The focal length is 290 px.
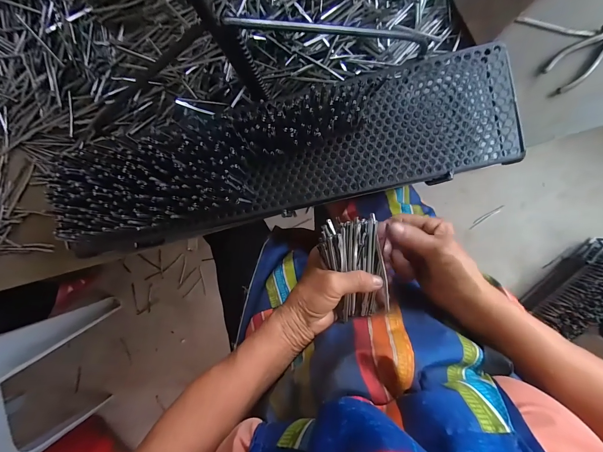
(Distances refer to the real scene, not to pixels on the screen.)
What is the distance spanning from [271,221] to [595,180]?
97.8 cm

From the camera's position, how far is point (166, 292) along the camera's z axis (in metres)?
1.02

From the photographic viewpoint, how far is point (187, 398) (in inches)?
12.01

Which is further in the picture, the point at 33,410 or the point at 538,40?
the point at 33,410

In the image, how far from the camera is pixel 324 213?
51.0 cm

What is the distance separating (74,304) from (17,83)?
0.73 metres

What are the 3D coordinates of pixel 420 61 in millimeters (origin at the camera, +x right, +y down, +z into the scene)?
(147, -204, 361)

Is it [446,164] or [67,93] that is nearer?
[446,164]

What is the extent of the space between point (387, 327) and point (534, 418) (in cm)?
13.3

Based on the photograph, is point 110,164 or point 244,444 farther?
point 110,164

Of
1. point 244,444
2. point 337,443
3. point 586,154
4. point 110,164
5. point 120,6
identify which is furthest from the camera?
point 586,154

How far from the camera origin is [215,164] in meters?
0.34

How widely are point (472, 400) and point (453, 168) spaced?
0.26 m

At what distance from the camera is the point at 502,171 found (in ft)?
2.90

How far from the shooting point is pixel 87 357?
1058mm

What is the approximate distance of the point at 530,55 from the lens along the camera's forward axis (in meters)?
0.42

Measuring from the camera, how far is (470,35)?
1.364ft

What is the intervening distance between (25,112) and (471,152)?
0.69 metres

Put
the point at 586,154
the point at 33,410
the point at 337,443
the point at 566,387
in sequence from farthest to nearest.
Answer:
1. the point at 33,410
2. the point at 586,154
3. the point at 566,387
4. the point at 337,443

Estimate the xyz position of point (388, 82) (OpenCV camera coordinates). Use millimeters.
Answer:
(110, -181, 368)

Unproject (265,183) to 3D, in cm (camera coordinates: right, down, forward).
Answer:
(-4.8, -5.6, 38.4)

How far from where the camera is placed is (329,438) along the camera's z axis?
0.572 ft

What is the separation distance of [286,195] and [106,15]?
0.42m
